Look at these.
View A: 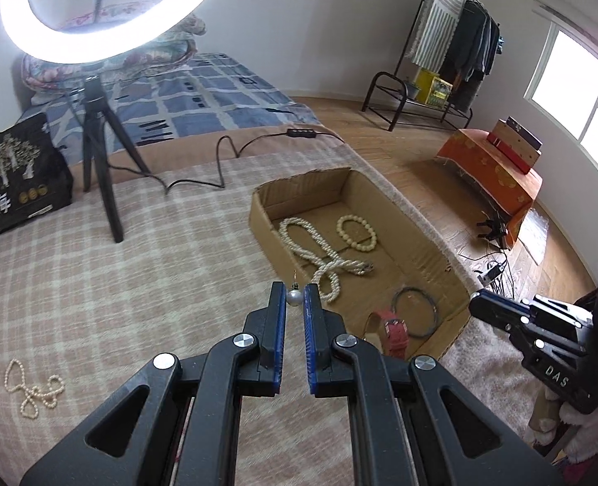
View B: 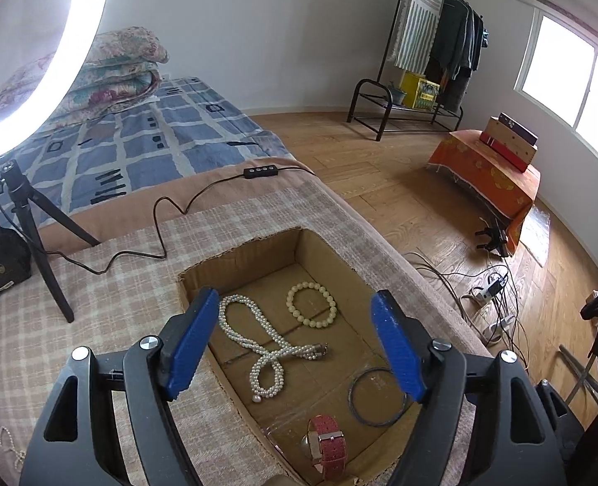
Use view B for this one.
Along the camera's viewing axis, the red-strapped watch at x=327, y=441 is 15 centimetres out.
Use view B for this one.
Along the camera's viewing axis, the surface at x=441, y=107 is 192 centimetres out.
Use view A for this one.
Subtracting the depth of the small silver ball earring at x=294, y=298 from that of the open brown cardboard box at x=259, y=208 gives 14 centimetres.
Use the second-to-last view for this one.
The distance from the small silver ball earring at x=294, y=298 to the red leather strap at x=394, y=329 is 13 centimetres.
